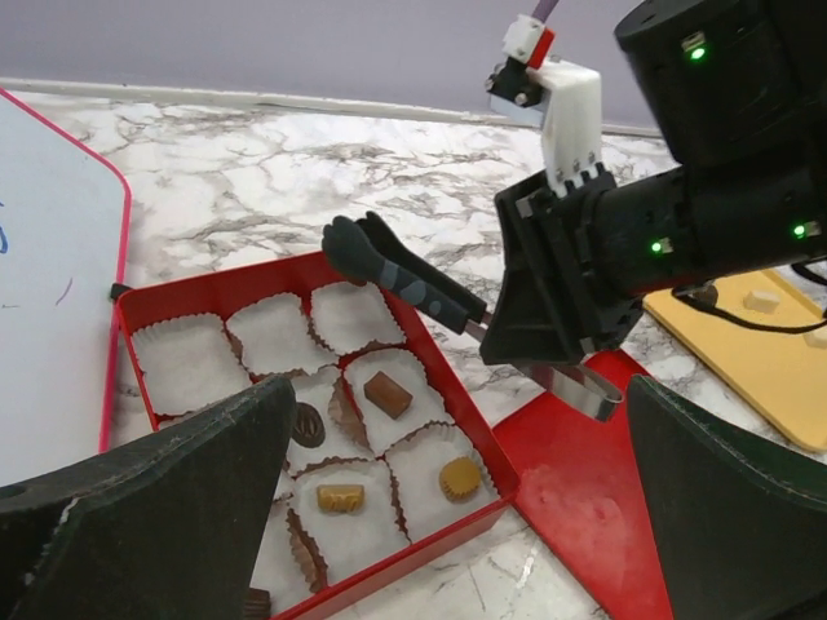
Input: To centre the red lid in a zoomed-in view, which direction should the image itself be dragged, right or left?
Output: left
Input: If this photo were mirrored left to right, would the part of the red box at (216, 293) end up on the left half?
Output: no
